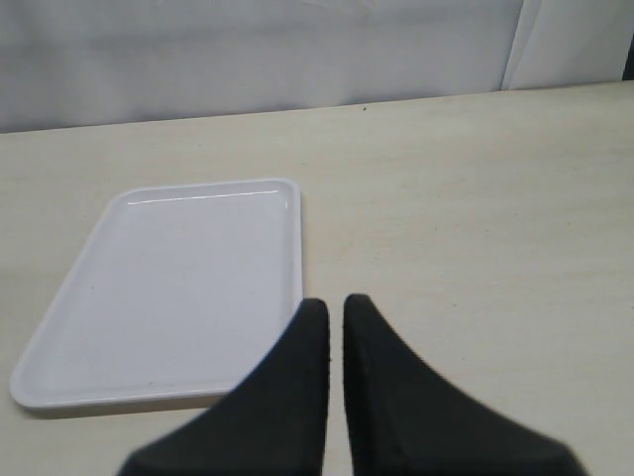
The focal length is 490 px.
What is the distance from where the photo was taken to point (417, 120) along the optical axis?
2.227 feet

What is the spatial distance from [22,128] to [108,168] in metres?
0.23

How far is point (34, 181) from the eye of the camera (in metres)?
0.59

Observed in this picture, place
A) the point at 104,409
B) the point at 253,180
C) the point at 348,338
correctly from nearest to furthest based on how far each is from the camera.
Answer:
the point at 348,338 < the point at 104,409 < the point at 253,180

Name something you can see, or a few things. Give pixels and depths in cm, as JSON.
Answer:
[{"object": "tray", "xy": [168, 289], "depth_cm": 41.8}]

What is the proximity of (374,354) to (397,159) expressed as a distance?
0.52 meters

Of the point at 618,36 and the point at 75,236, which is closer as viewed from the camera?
the point at 75,236

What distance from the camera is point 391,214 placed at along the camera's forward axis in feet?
1.60

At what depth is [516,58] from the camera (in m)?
0.71

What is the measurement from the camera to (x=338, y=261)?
432 millimetres

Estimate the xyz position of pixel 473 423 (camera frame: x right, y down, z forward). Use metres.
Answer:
(0.020, 0.026, 0.062)

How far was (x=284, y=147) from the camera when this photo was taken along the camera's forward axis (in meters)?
0.64

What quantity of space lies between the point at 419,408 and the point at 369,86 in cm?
70.6

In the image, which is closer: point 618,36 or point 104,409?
point 104,409

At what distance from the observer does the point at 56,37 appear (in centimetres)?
66.4

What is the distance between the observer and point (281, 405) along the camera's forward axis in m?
0.07

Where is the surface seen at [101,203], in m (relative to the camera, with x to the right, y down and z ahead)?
(-0.237, -0.015, 0.541)

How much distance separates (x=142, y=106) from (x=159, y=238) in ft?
1.09
